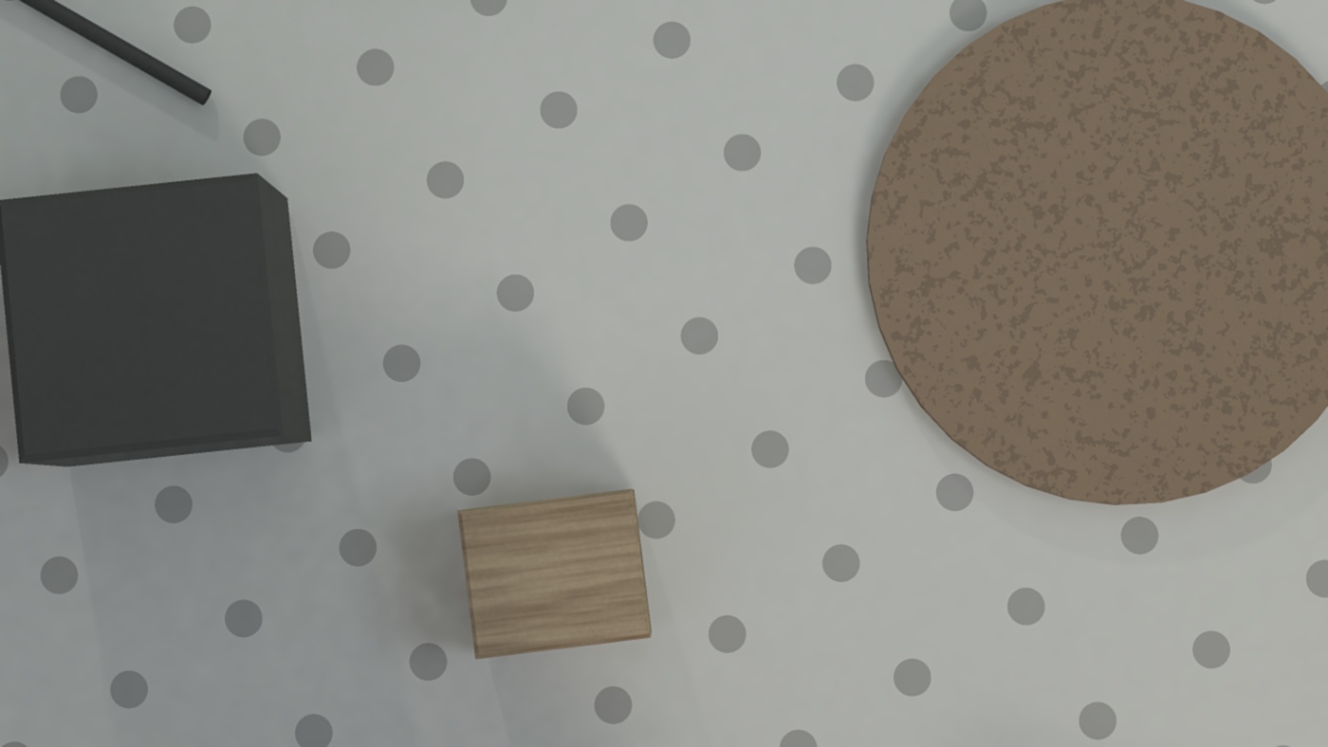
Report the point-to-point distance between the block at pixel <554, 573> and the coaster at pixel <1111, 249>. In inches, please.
around 4.4 inches
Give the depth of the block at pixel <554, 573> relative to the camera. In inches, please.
around 19.6 inches
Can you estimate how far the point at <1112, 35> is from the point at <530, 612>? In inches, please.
around 5.5 inches
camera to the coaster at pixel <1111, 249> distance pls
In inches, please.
around 20.7 inches
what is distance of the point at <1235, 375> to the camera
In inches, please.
around 20.7 inches
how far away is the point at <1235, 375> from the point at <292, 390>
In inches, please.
around 6.2 inches
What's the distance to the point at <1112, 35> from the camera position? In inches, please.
around 20.8 inches
